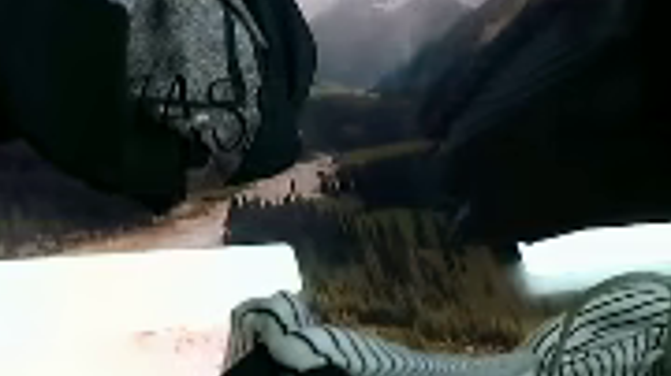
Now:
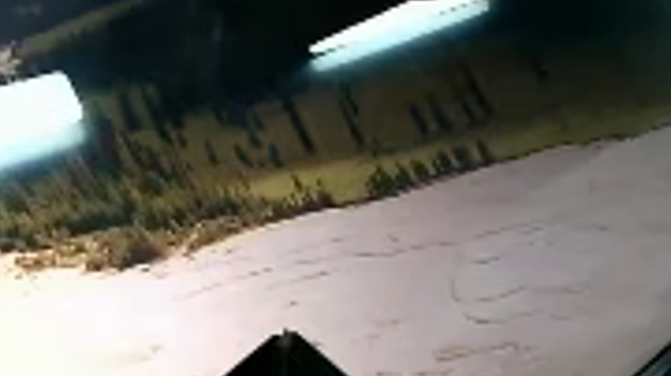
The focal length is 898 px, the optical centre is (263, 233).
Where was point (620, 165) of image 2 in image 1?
out of view
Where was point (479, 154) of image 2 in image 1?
out of view
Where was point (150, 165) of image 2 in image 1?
[428, 276]
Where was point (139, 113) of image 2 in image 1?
[426, 231]
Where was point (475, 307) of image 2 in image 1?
out of view
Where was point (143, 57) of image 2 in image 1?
[437, 188]
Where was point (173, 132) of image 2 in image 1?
[451, 254]
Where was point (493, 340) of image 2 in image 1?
out of view
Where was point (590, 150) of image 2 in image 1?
out of view
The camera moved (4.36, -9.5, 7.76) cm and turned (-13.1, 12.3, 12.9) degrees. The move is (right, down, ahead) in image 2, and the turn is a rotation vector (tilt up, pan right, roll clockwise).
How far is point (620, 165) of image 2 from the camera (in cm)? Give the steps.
Same point in image 1: out of view, so can't triangulate
Depth ≈ 89.8 cm
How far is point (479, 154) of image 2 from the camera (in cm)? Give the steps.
Same point in image 1: out of view, so can't triangulate
Depth ≈ 80.6 cm
